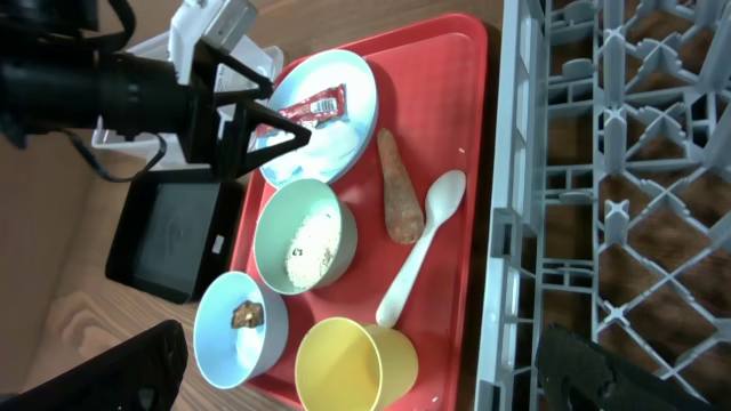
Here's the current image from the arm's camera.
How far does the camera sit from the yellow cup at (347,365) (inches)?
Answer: 12 in.
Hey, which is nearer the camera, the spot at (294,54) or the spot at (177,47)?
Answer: The spot at (177,47).
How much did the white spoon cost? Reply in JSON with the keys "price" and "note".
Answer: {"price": null, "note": "The photo doesn't show what the spoon cost."}
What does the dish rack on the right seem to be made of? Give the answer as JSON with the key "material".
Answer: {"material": "plastic"}
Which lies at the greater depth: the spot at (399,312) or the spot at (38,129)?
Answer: The spot at (399,312).
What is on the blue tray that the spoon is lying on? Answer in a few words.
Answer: The tray under the spoon is red, not blue; it also holds dishes, a cup and a brown, carrot-shaped item.
